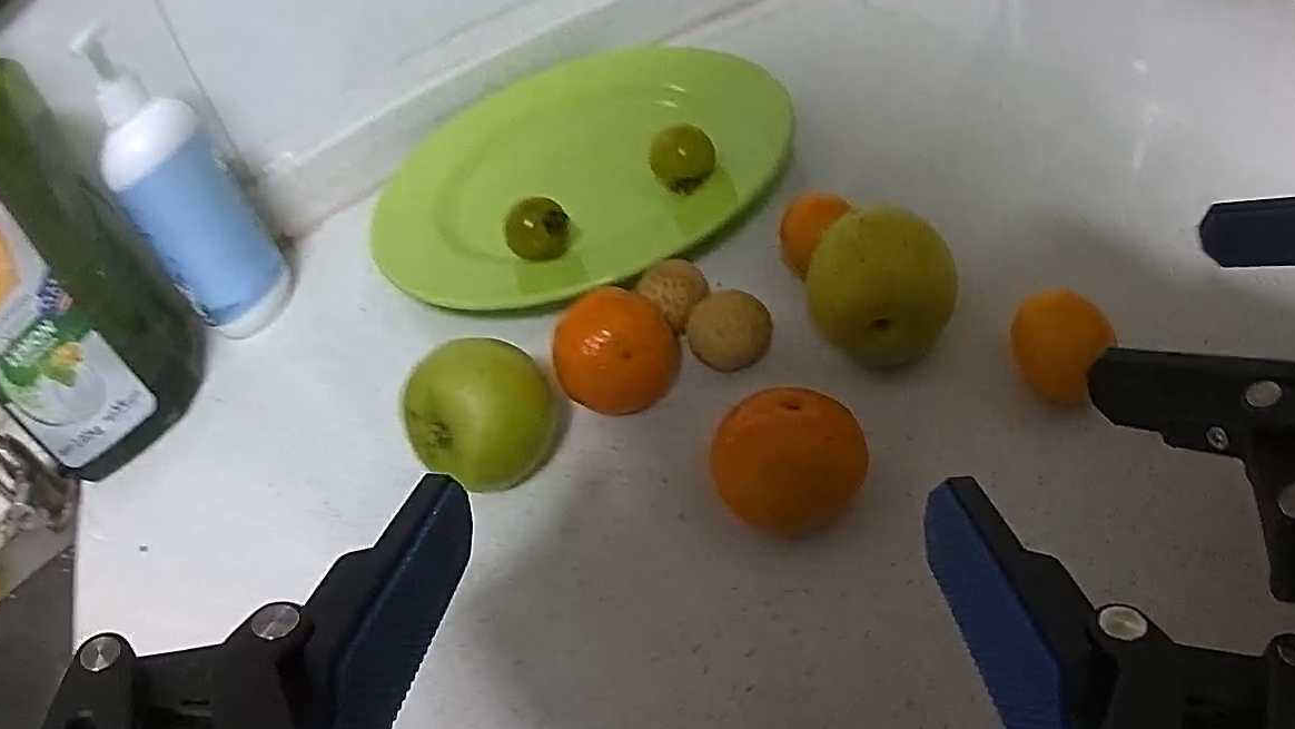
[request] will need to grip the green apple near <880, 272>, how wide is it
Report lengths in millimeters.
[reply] 47
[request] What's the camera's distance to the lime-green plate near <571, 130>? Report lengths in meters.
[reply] 0.377
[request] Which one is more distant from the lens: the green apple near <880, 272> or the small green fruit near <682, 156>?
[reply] small green fruit
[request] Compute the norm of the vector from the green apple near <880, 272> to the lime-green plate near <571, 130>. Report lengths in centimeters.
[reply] 23.7
